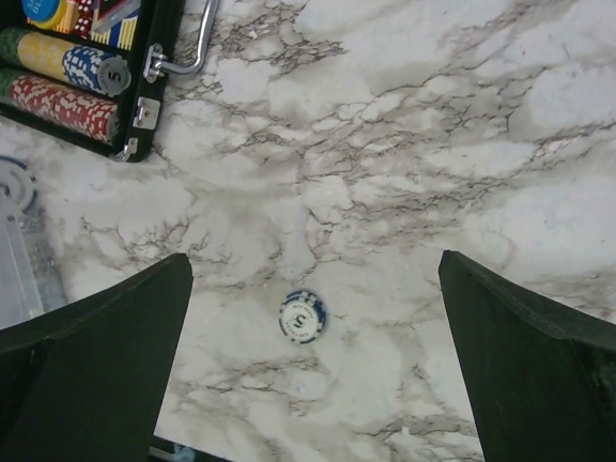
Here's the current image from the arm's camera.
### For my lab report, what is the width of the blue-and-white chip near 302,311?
Roughly 4.1 centimetres

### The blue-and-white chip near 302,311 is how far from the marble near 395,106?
Roughly 18.5 centimetres

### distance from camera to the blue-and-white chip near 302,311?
Roughly 35.4 centimetres

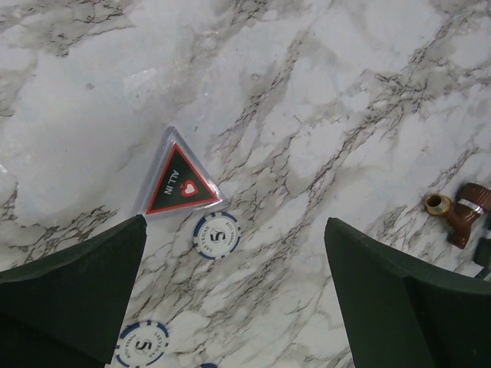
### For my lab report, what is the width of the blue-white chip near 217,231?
Roughly 3.9 centimetres

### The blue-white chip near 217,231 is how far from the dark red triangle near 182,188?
Roughly 4.9 centimetres

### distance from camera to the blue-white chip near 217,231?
Roughly 24.0 centimetres

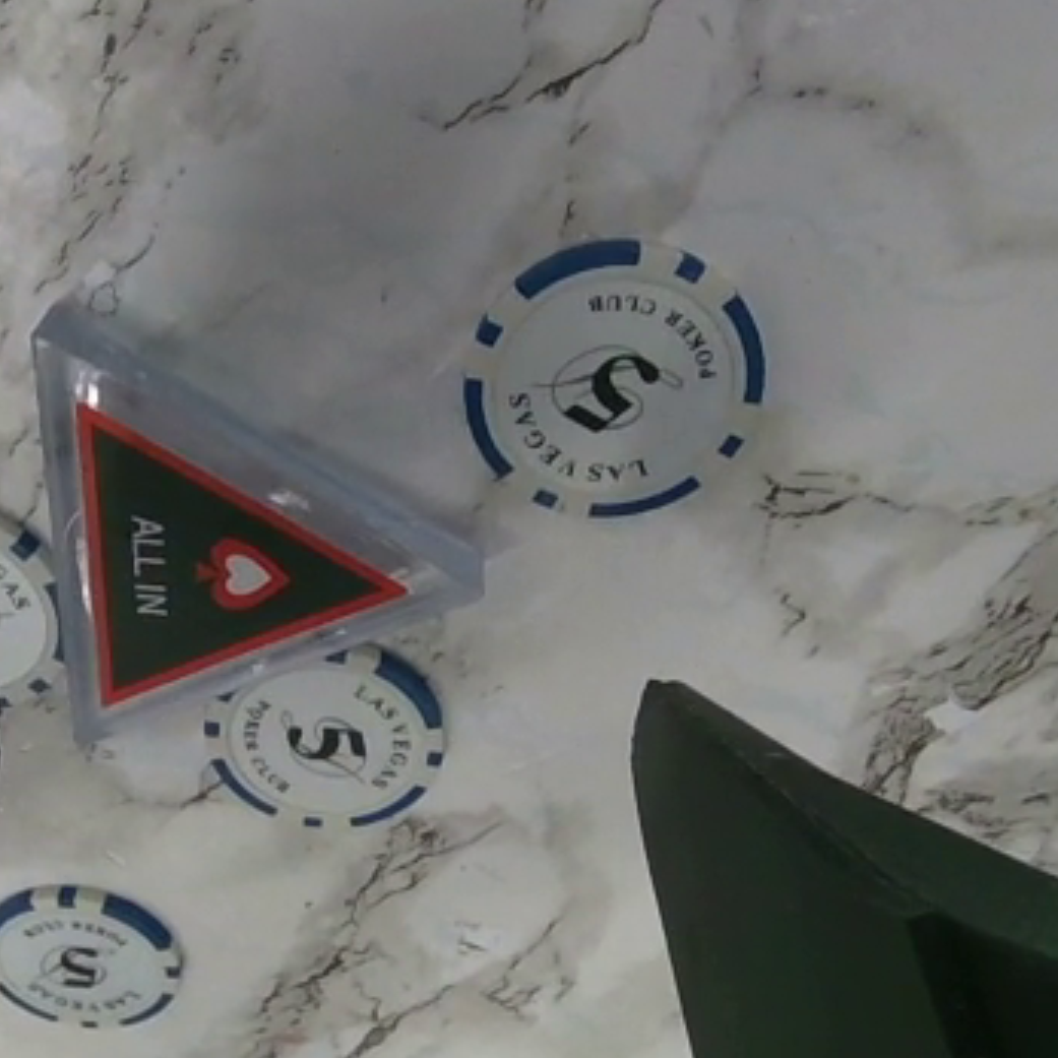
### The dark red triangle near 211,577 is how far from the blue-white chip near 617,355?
Roughly 6.5 centimetres

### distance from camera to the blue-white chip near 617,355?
Roughly 16.1 centimetres

